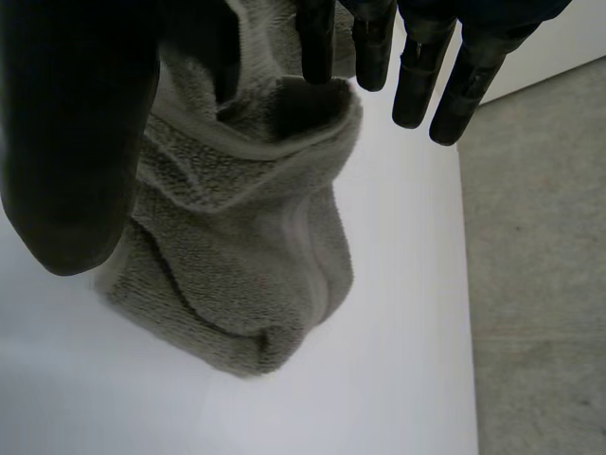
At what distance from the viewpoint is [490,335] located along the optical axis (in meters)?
0.661

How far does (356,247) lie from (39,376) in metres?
0.330

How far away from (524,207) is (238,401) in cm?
69.4

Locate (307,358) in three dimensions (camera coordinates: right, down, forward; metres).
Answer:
(0.007, 0.120, 0.333)

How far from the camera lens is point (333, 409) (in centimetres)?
34.5

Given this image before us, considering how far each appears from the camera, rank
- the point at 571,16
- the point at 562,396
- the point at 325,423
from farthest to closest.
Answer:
the point at 571,16, the point at 562,396, the point at 325,423

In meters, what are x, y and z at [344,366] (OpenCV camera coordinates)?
(0.044, 0.142, 0.372)

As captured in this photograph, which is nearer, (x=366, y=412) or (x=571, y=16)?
(x=366, y=412)

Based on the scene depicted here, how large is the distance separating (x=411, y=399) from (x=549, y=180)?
535mm

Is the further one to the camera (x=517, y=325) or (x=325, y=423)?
(x=517, y=325)

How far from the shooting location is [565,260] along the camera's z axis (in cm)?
64.0

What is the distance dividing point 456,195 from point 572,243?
0.755 feet

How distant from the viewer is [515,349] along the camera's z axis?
623mm

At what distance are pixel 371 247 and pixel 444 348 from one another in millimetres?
233

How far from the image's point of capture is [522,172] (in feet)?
2.535

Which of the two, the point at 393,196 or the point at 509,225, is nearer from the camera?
the point at 393,196

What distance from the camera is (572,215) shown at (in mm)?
669

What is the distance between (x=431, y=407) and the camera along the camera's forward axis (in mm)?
502

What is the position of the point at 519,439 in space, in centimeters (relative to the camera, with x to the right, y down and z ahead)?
(33.4, 32.7, 56.2)

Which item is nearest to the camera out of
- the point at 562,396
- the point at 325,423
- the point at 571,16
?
the point at 325,423

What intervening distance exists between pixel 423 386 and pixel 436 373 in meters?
0.049

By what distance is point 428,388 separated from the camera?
507 mm

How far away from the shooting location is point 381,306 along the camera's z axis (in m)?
0.459
